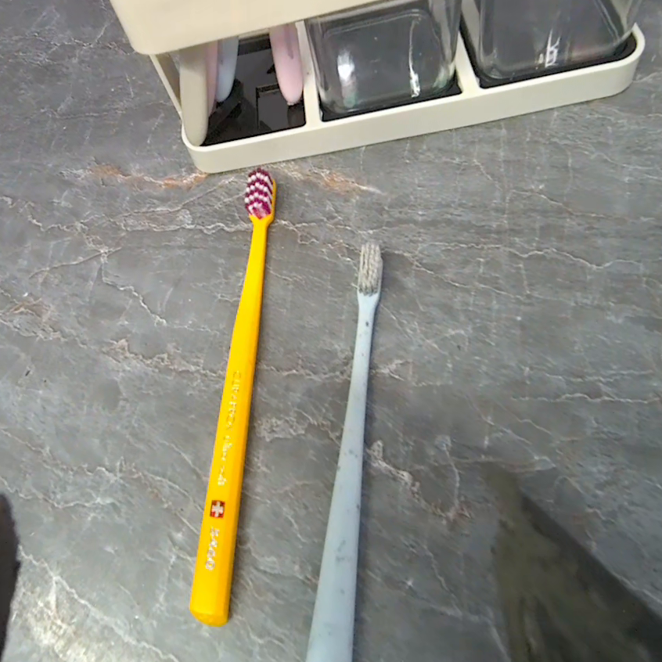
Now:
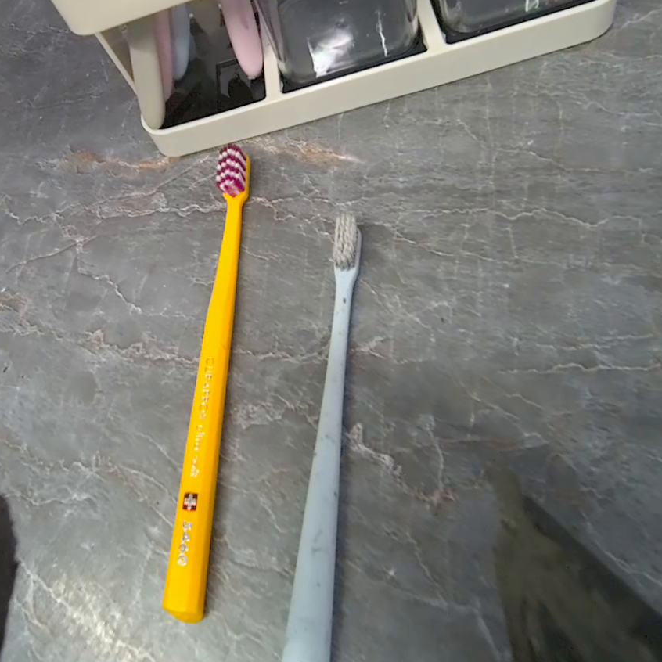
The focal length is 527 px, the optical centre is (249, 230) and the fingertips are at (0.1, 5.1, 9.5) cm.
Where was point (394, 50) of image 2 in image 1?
[429, 90]
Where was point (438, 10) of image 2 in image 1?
[472, 56]
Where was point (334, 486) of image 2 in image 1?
[357, 499]
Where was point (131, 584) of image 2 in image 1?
[154, 588]
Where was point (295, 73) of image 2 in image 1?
[334, 103]
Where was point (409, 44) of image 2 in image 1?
[444, 86]
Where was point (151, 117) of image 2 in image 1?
[193, 134]
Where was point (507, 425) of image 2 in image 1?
[519, 448]
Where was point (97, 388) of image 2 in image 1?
[121, 396]
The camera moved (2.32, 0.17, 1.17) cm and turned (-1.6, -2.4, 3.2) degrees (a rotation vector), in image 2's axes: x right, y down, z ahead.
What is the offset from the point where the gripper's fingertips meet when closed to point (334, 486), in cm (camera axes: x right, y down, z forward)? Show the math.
In image 1: (357, 499)
Lens distortion: small
Without the rotation = (357, 499) rotated by (1.6, 2.4, -3.2) degrees = (393, 476)
Shift in x = 393 - 334 = 59 px
Pixels from centre = 393 - 249 = 144 px
Depth = (focal length * move right - pixels from centre * move ahead) / shift = (527 * 2.32 - 144 * 1.17) / 59 = (1222.64 - 168.48) / 59 = 1054.16 / 59 = 17.9 cm
Right of the camera ≈ 2.9 cm
Down from the camera ≈ 8.1 cm
From the fingertips = (right, down, depth) - fingertips = (2.9, 8.1, 17.9) - (0.1, 5.1, 9.5) = (2.8, 3.0, 8.4) cm
Between the fingers? no
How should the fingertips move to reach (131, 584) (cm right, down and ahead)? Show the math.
In image 1: (154, 588)
Lens distortion: small
Without the rotation = (154, 588) rotated by (1.6, 2.4, -3.2) degrees = (197, 569)
Shift in x = 197 - 131 = 66 px
Pixels from centre = 197 - 249 = -52 px
Depth = (focal length * move right - pixels from centre * move ahead) / shift = (527 * 2.32 - (-52) * 1.17) / 66 = (1222.64 - (-60.84)) / 66 = 1283.48 / 66 = 19.4 cm
Right of the camera ≈ -4.4 cm
Down from the camera ≈ 12.2 cm
From the fingertips = (right, down, depth) - fingertips = (-4.4, 12.2, 19.4) - (0.1, 5.1, 9.5) = (-4.5, 7.1, 9.9) cm
Between the fingers? no
